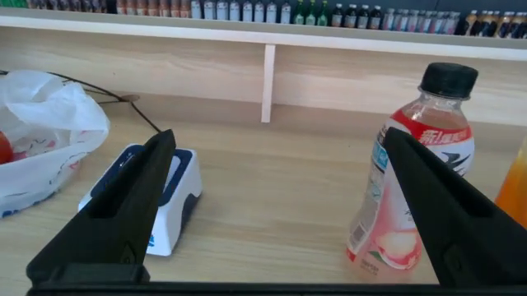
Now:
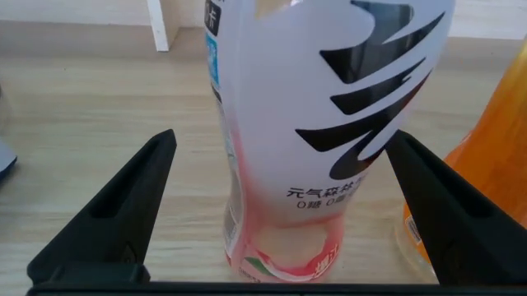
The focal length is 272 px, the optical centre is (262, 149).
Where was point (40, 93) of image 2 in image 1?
[194, 148]
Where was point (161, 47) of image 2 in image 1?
[265, 119]
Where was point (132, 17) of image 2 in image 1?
[240, 96]
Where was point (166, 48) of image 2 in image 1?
[268, 121]
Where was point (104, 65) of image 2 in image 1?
[228, 131]
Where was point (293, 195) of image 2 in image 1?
[408, 213]
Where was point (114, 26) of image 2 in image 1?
[227, 102]
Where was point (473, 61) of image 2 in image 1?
[512, 146]
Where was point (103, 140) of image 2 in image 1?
[243, 183]
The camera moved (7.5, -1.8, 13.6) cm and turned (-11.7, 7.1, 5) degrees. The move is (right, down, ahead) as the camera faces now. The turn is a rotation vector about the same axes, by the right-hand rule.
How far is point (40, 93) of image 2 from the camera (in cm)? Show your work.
Same point in image 1: (194, 148)
Lens distortion: small
Corrected for the turn = (194, 148) rotated by (11.7, -7.1, -5) degrees = (153, 98)
Parallax in x = 153 - 40 = 113 px
Pixels from centre = 153 - 262 = -109 px
Depth = (focal length * move right - pixels from centre * move ahead) / parallax = (272 * 7.5 - (-109) * 13.6) / 113 = (2040 - (-1482.4)) / 113 = 3522.4 / 113 = 31.2 cm
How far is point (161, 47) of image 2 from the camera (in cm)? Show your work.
Same point in image 1: (265, 119)
Lens distortion: small
Corrected for the turn = (265, 119) rotated by (11.7, -7.1, -5) degrees = (225, 62)
Parallax in x = 225 - 161 = 64 px
Pixels from centre = 225 - 262 = -37 px
Depth = (focal length * move right - pixels from centre * move ahead) / parallax = (272 * 7.5 - (-37) * 13.6) / 64 = (2040 - (-503.2)) / 64 = 2543.2 / 64 = 39.7 cm
